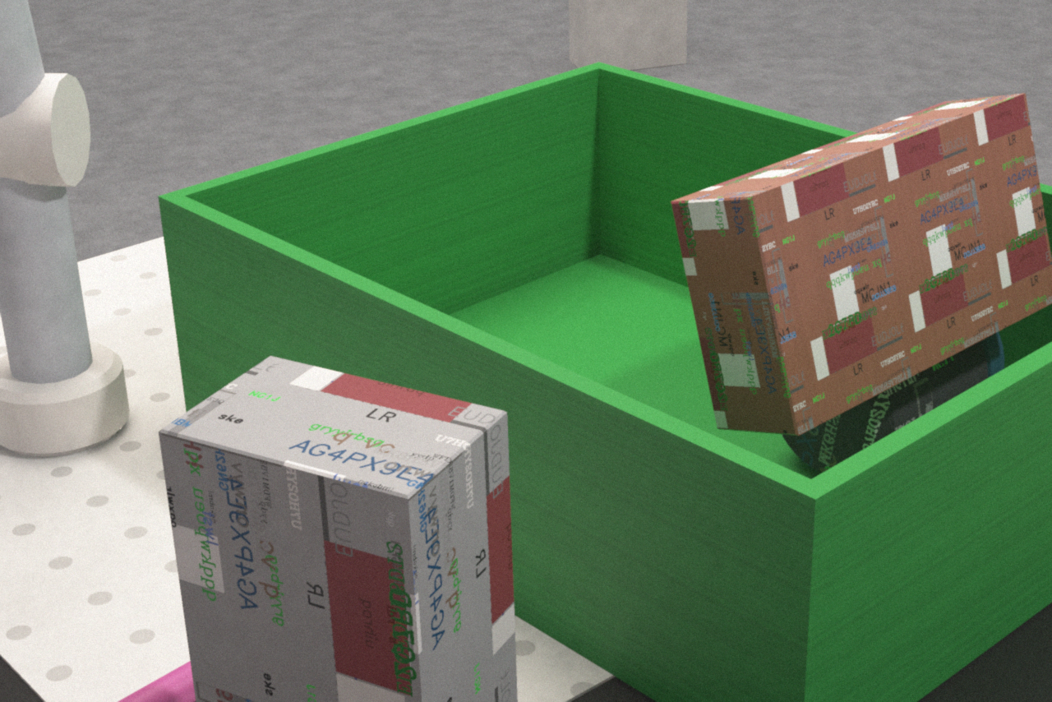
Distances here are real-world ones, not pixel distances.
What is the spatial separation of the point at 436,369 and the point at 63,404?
230 millimetres

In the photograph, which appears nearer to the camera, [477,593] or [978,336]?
[477,593]

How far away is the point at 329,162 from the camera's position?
87.6 centimetres

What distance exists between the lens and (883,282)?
2.288 feet

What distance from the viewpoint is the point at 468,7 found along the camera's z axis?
4921mm

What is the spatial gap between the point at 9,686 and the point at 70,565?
0.277 ft

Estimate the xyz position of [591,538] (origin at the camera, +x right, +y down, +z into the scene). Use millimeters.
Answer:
(25, 72, 653)

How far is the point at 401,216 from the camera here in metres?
0.922

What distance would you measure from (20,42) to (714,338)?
0.337 metres

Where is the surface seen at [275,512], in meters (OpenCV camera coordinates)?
(-0.076, 0.049, 0.519)

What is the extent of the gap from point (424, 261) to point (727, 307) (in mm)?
305

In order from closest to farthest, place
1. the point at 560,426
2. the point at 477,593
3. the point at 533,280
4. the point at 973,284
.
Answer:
the point at 477,593 → the point at 560,426 → the point at 973,284 → the point at 533,280

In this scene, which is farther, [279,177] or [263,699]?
[279,177]

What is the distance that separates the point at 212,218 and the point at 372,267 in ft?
0.462

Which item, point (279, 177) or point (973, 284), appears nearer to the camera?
point (973, 284)

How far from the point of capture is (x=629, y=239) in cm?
101.9

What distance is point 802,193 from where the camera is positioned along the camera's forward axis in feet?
2.178

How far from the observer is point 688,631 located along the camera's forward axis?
2.056 ft

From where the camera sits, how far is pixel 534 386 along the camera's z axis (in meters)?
0.648

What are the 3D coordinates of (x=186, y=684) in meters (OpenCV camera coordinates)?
(-0.130, 0.128, 0.653)

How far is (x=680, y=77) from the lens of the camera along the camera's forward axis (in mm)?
4262

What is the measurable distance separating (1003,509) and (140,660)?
1.133 feet

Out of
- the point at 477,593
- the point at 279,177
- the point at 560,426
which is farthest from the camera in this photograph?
the point at 279,177
